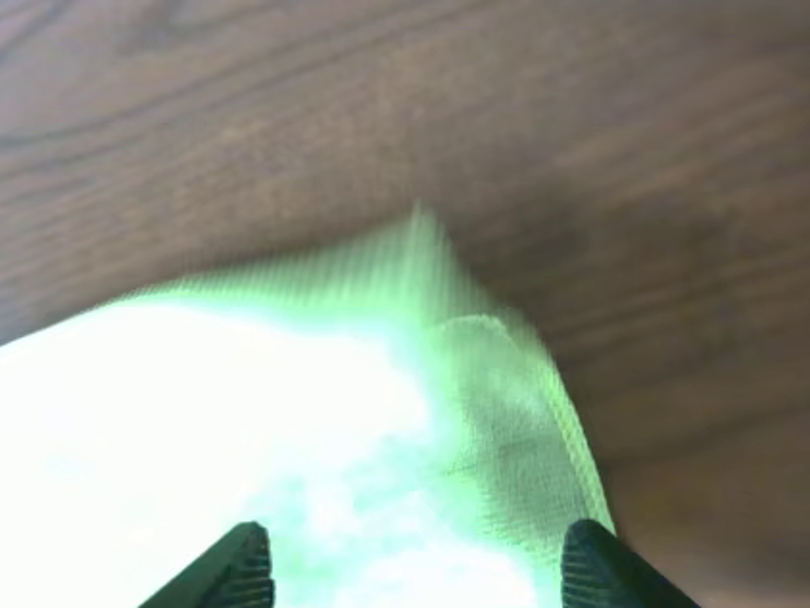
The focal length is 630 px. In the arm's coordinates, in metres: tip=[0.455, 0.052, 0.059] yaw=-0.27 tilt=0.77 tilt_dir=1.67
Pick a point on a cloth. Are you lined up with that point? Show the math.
Cloth: at (309, 394)
Where the gripper would land if lowered straight down: (491, 552)
Error right in the image ≈ -0.049 m
Error up in the image ≈ 0.041 m
Image right, in the arm's axes = (cos(yaw), sin(yaw)) = (cos(-0.27), sin(-0.27)) = (0.964, -0.267)
Image up, in the arm's axes = (-sin(yaw), cos(yaw)) = (0.267, 0.964)
Move = error right × image right + error up × image up = -0.049 × (0.964, -0.267) + 0.041 × (0.267, 0.964) = (-0.036, 0.053) m
Target = tip + move = (0.455, 0.052) + (-0.036, 0.053) = (0.419, 0.105) m
Distance to move = √((-0.036)² + 0.053²) = 0.064 m
Lined up (within 0.02 m)? 0.064 ≥ 0.02, so no
